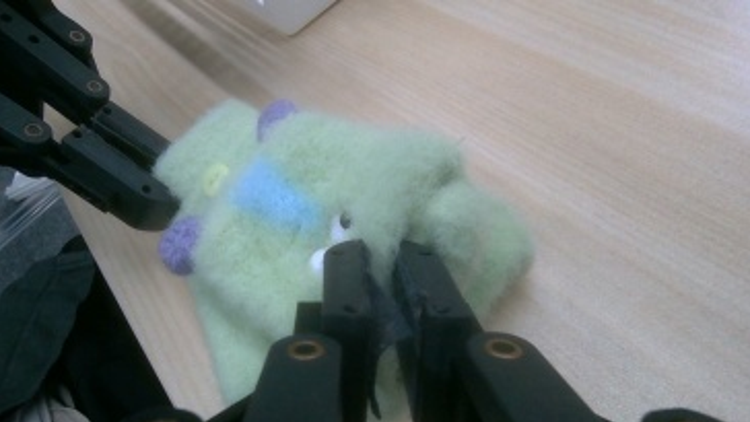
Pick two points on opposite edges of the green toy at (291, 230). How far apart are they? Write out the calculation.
Actual size ≈ 8.6 cm
Edge pixels: (173, 271), (461, 172)
Size in the image = √((461 - 173)² + (271 - 172)²) = 305 px
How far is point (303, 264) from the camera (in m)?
0.10
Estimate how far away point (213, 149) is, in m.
0.15
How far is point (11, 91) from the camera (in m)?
0.16
